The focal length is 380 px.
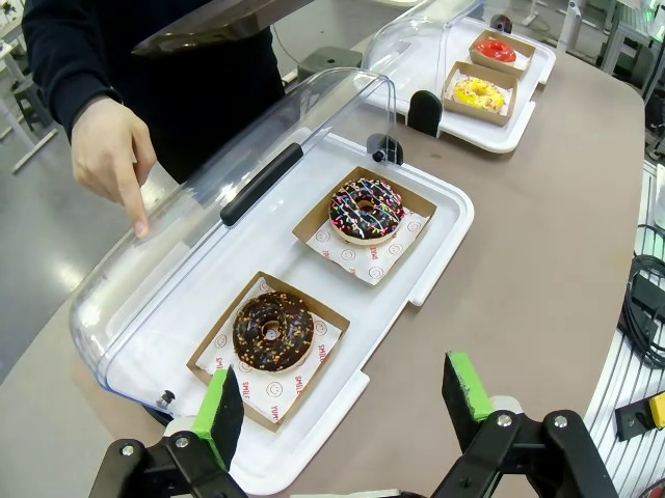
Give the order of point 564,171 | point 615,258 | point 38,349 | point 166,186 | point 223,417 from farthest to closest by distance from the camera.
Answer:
point 166,186
point 38,349
point 564,171
point 615,258
point 223,417

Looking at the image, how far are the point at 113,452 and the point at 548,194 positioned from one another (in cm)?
60.2

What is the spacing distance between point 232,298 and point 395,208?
234 mm

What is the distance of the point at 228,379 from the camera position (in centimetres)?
12.7

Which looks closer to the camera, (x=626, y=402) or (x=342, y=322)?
(x=342, y=322)

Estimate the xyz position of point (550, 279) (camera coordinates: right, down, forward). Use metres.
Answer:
(0.290, 0.034, 0.442)

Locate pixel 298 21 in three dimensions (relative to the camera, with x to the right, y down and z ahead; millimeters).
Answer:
(-275, -1942, 2711)

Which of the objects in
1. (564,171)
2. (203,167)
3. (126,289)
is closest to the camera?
(126,289)

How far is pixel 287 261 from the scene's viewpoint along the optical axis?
0.480m

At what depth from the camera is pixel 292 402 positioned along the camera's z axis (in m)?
0.389

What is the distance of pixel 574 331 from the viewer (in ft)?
1.322

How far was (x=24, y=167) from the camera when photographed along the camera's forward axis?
2.147 metres

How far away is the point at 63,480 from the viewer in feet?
3.188

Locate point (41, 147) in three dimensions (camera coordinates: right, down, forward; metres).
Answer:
(-2.267, -0.832, 2.226)

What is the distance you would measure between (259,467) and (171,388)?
0.141 m

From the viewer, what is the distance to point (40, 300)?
1.554 m

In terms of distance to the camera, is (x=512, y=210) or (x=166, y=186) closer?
(x=512, y=210)

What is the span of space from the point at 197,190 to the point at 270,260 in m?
0.166

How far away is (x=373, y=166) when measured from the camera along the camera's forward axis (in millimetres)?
527

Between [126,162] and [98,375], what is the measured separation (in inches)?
7.24

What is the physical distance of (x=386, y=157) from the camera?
499 mm

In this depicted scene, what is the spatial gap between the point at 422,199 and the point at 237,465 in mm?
392
